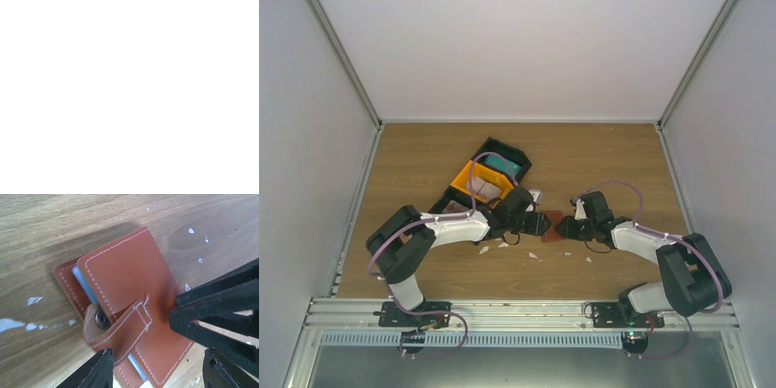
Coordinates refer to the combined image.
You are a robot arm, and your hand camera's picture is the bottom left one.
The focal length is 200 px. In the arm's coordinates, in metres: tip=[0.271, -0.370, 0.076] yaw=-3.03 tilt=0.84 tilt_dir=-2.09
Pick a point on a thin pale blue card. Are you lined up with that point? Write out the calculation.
Thin pale blue card: at (79, 278)
Going straight down, the gripper lands at: (129, 355)
Error right in the picture ~ -0.029 m
Error up in the picture ~ 0.047 m
Picture right, in the arm's axes = (cos(yaw), sin(yaw)) = (cos(-3.03), sin(-3.03)) = (-0.994, -0.111)
Picture up, in the arm's axes = (-sin(yaw), cos(yaw)) = (0.111, -0.994)
Move = error right * picture right + error up * picture up = -0.029 * (-0.994, -0.111) + 0.047 * (0.111, -0.994) = (0.034, -0.043) m
New position = tip + move = (0.271, -0.370) + (0.034, -0.043) = (0.305, -0.413) m
Length of the move = sqrt(0.034**2 + (-0.043)**2) = 0.055 m
Lined up (within 0.02 m)? 0.055 >= 0.02, so no
